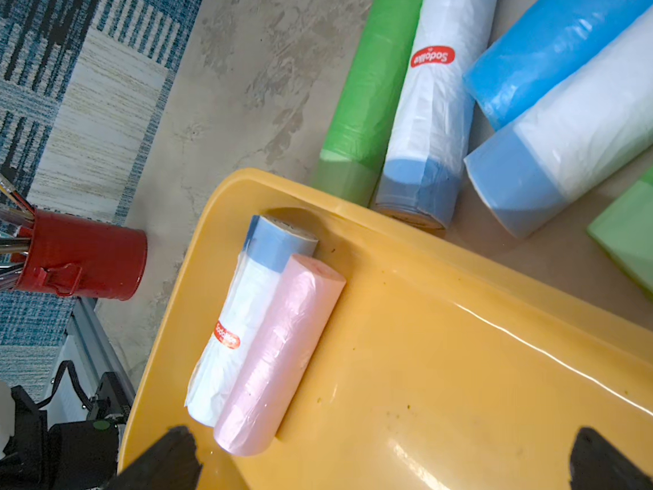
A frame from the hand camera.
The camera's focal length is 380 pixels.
Q1. What is the distance between the camera and pixel (492, 71)?
a. 18 centimeters
b. 28 centimeters
A1. a

Q2. Need to know if pixel (492, 62) is further from the camera than pixel (230, 75).
a. Yes
b. No
A2. b

Q3. Which is farther away in this picture, pixel (461, 14) or pixel (605, 156)?
a. pixel (461, 14)
b. pixel (605, 156)
A3. a

